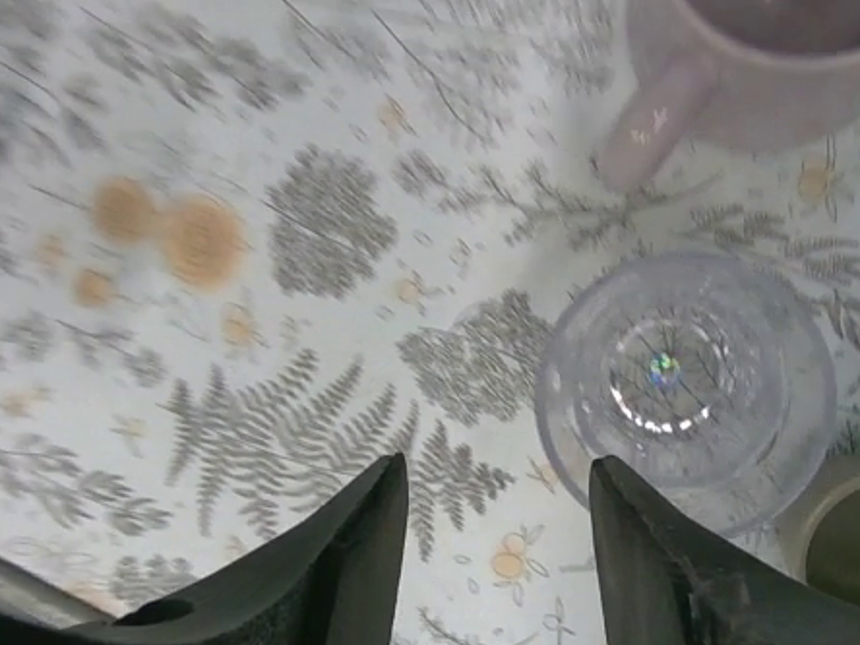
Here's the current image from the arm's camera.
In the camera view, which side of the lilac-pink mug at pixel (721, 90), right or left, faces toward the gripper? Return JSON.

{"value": "left"}

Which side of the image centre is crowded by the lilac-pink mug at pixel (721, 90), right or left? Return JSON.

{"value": "right"}

